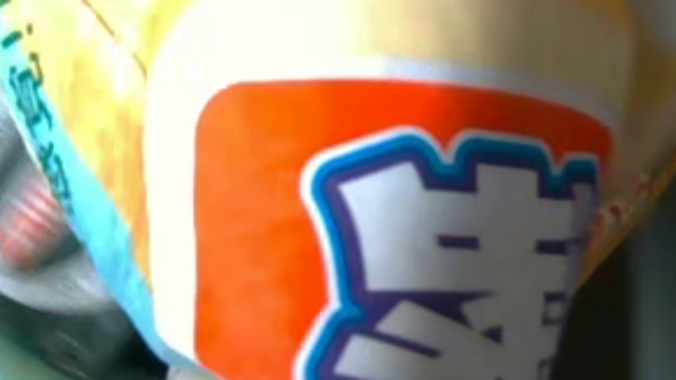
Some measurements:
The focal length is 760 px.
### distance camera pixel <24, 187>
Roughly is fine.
0.18 metres

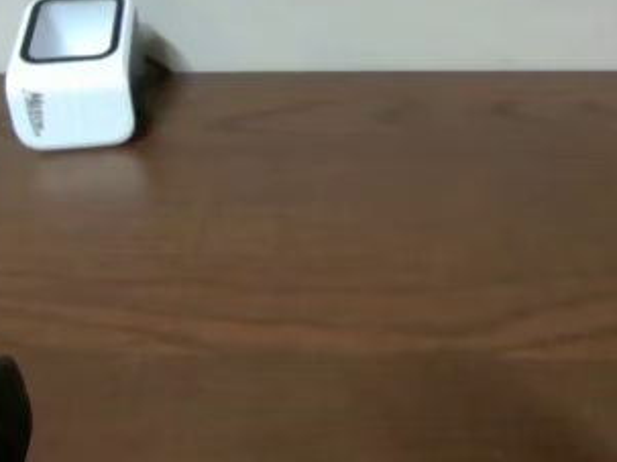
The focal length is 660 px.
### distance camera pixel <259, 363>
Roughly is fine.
0.32 metres

